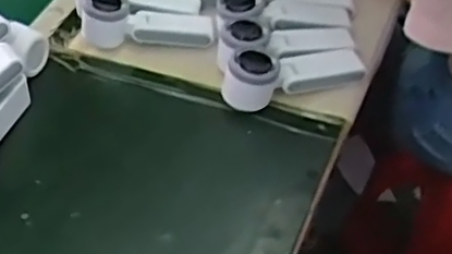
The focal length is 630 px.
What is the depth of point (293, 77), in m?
0.690
